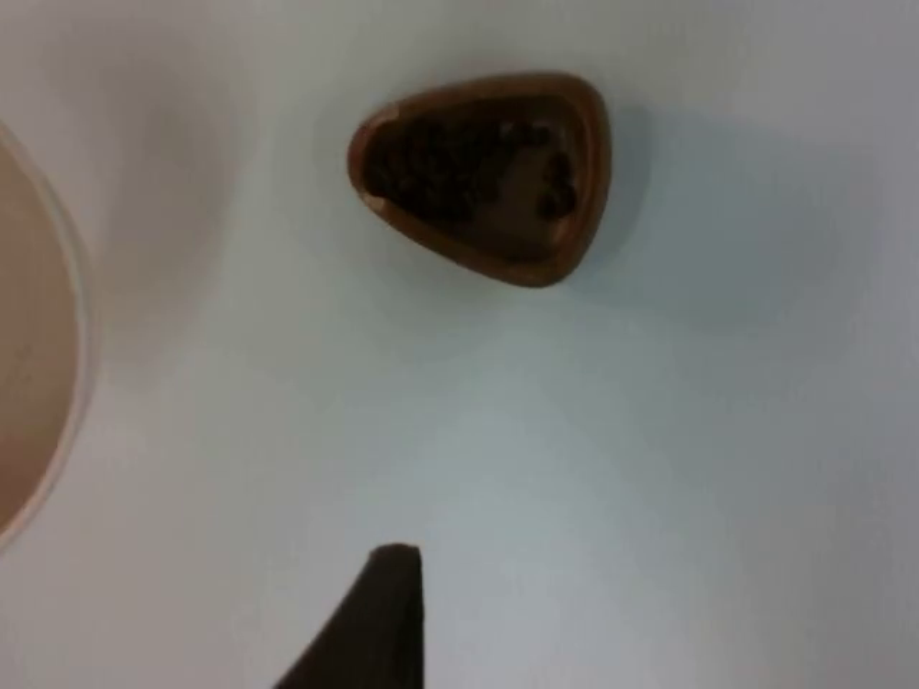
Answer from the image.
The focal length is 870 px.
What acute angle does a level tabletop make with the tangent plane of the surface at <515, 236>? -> 19 deg.
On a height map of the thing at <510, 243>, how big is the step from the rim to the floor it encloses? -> 1.7 centimetres.
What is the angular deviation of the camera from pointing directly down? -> 6 deg.
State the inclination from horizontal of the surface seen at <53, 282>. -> 1 deg.
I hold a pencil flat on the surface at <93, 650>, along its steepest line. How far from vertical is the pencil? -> 90 deg.
